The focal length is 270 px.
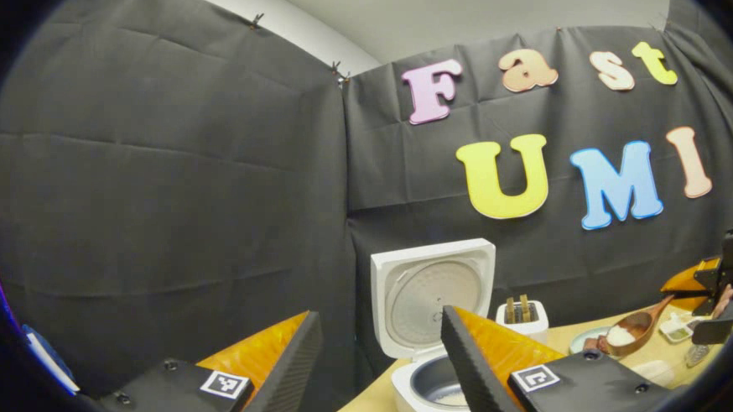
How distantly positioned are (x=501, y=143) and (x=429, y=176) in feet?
1.09

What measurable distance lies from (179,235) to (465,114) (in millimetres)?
1131

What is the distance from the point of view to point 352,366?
1061 mm

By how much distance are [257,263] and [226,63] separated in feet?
2.65

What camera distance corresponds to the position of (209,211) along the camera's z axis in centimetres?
68.4

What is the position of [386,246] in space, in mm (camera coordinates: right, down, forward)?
(84, 196, 1131)

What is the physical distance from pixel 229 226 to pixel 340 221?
0.55m

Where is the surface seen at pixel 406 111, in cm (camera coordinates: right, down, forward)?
(18.3, -49.8, 115.9)

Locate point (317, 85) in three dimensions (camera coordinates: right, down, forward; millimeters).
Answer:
(-255, -694, 1220)

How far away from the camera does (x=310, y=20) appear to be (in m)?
2.26

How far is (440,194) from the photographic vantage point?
3.368 ft

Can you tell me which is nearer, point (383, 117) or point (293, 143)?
point (293, 143)

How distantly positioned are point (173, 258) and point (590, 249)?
4.194 feet

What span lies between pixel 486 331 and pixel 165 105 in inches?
33.60

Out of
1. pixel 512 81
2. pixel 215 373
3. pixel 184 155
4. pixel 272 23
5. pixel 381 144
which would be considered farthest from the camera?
pixel 272 23

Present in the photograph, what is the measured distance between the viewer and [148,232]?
0.50 meters

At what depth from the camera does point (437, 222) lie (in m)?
1.02

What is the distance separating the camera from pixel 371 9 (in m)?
2.16

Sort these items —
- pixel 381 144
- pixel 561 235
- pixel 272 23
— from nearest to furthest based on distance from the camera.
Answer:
1. pixel 561 235
2. pixel 381 144
3. pixel 272 23

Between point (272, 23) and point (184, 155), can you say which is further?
point (272, 23)

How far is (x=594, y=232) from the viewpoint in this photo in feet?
2.20

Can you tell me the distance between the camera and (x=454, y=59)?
1.05 m

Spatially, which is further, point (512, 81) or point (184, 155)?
point (512, 81)
